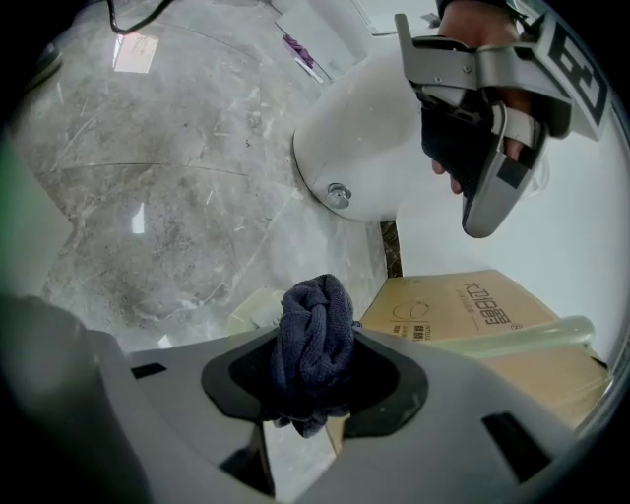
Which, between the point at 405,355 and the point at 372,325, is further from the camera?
the point at 372,325

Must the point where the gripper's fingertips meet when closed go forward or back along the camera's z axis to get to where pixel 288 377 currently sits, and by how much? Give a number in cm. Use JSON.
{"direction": "back", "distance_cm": 4.0}

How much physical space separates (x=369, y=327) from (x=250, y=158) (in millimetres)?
518

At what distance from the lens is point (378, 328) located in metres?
0.402

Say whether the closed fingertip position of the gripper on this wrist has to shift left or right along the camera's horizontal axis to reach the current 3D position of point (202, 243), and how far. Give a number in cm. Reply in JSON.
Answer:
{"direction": "left", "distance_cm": 12.6}

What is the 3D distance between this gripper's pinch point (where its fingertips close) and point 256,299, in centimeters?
12.1

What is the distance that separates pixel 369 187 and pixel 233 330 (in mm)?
328

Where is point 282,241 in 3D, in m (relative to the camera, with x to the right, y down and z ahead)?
(-0.059, -0.019, 0.249)

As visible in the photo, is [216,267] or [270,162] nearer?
[216,267]

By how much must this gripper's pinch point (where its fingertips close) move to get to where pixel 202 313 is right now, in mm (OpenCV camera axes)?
(-123, 16, 31)

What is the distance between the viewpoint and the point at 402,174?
0.737 ft

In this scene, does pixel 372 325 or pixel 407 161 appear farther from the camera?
pixel 372 325

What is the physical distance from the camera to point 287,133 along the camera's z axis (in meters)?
0.289

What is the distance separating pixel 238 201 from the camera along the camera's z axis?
0.191 meters

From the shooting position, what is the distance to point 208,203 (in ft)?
0.513

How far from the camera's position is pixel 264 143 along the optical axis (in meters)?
0.235

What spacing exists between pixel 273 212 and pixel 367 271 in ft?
1.546

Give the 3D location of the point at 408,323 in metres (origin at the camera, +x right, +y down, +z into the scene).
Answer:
(0.274, 0.212, 0.379)

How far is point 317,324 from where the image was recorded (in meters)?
0.087

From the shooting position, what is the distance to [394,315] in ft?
1.461

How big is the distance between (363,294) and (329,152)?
0.473 meters

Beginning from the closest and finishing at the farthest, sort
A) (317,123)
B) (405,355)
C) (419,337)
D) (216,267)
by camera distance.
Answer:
(405,355), (216,267), (317,123), (419,337)

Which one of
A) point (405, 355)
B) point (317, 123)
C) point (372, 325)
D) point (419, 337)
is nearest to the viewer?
point (405, 355)

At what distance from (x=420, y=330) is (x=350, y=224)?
1.283 ft

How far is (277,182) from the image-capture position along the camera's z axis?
25.4 cm

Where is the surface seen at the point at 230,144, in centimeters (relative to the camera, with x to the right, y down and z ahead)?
(-13.2, -16.8, 18.1)

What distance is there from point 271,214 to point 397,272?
0.875m
